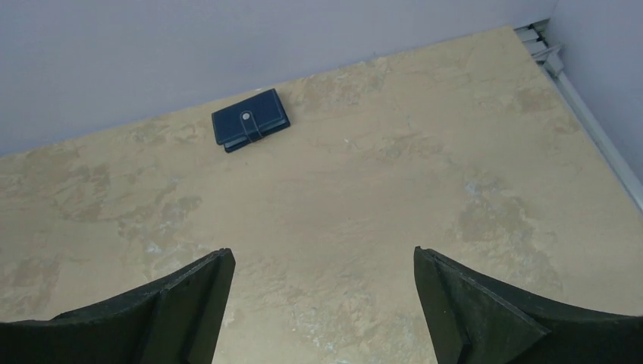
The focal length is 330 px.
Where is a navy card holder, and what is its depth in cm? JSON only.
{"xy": [251, 119], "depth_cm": 47.5}
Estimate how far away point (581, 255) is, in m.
0.339
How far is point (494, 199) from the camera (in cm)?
38.4
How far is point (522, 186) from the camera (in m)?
0.385
